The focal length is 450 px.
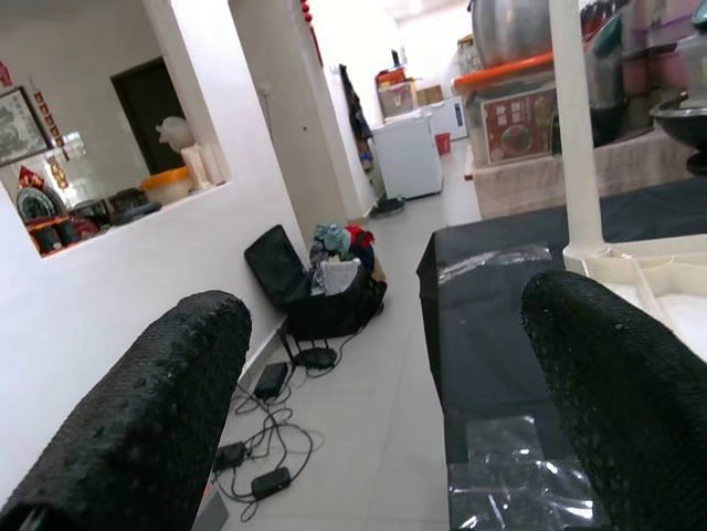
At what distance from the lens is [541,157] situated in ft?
3.904

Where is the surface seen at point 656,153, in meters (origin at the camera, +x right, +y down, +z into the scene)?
(0.735, -0.265, 1.096)

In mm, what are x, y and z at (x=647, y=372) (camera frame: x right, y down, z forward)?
(42, 16, 65)

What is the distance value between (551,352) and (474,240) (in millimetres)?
651

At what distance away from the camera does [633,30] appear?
3.714 ft

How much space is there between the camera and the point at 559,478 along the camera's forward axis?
293 mm

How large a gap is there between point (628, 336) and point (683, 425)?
1.6 cm

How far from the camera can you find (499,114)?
1.189m

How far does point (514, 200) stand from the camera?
1.249m

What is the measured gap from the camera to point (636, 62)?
1.153m

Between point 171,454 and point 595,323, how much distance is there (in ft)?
0.236

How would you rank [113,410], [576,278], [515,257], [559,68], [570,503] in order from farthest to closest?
[515,257], [559,68], [570,503], [576,278], [113,410]

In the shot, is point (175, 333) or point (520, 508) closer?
point (175, 333)

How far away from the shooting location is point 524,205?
124.8 cm

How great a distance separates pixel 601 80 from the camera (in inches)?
44.80

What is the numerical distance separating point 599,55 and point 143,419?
1.347 m

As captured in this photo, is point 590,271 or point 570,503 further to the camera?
point 590,271

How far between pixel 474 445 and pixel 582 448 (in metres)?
0.284

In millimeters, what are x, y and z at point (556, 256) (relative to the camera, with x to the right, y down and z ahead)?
(264, -6, 595)

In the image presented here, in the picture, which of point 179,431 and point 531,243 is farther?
point 531,243

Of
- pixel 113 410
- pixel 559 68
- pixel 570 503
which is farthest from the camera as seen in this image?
pixel 559 68

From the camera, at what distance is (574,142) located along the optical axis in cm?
50.4

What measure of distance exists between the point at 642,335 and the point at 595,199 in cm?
49.7
